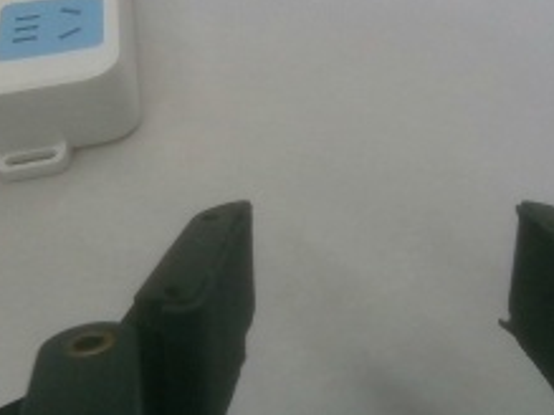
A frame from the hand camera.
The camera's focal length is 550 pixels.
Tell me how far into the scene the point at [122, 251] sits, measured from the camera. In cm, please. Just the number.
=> 16.9
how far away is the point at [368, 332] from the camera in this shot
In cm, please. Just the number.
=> 14.7
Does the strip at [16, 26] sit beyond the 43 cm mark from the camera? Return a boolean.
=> False
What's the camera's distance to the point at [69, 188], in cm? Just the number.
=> 18.6
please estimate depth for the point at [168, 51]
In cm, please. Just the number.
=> 23.0
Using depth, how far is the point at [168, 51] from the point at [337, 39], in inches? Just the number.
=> 2.8
